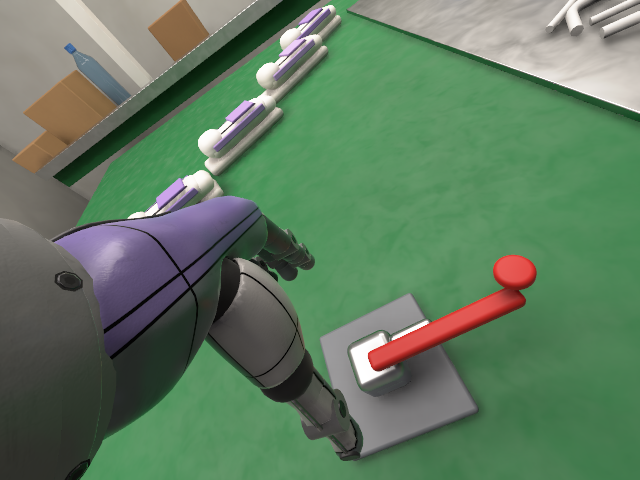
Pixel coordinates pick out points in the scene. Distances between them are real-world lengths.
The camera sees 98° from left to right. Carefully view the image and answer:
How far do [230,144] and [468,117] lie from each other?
0.579 m

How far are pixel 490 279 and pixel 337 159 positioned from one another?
0.365 metres

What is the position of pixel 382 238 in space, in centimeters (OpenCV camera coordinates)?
(9.1, -0.2, 40.4)

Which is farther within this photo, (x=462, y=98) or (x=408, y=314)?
(x=462, y=98)

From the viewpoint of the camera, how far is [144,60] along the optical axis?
1.980m

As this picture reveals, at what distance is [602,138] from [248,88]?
1124mm

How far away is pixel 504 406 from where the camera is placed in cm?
24.3

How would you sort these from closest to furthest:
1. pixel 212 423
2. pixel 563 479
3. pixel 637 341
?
pixel 563 479, pixel 637 341, pixel 212 423

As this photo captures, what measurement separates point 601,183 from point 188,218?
1.379ft

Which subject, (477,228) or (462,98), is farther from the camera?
(462,98)

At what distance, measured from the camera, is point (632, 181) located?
295mm

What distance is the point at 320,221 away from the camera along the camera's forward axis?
485 millimetres

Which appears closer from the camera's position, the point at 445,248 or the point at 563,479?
the point at 563,479

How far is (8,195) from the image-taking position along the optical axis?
1.987 metres

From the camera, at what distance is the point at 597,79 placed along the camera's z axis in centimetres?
37.1

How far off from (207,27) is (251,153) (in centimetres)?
181.3

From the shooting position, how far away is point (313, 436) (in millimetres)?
120

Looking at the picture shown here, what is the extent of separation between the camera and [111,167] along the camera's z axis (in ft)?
4.841

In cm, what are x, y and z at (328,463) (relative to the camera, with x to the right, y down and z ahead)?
(0.9, 22.5, 28.0)

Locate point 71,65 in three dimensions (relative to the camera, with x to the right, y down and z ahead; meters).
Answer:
(-1.703, -1.196, 1.903)

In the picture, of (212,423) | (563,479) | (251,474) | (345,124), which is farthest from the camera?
(345,124)

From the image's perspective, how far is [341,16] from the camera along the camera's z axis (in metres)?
1.087

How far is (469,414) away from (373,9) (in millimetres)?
1148
